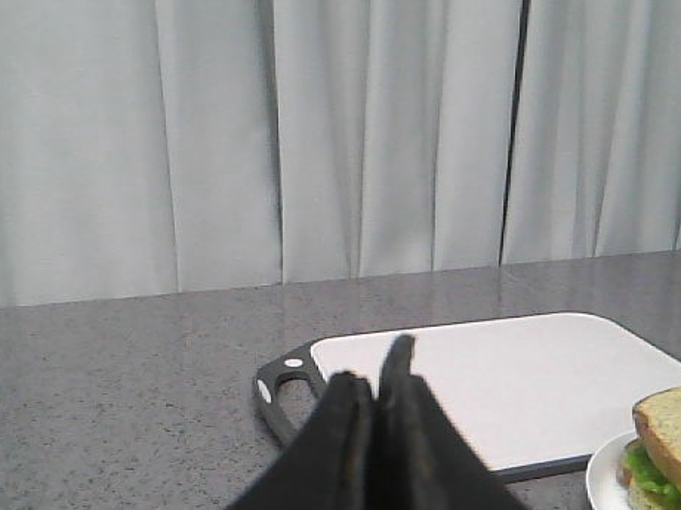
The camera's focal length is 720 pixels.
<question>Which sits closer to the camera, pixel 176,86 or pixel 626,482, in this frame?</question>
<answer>I'd say pixel 626,482.</answer>
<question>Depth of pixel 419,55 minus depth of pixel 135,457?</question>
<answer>Something like 326 mm.</answer>
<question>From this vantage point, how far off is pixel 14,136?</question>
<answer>About 735 mm from the camera.</answer>
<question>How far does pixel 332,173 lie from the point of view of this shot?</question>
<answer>Looks like 818 mm.</answer>
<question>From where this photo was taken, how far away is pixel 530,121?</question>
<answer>867 mm, roughly.</answer>
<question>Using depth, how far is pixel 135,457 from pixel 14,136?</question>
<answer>Straight line: 392 mm.</answer>
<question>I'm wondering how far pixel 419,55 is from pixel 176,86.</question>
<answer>Straight line: 270 mm.</answer>
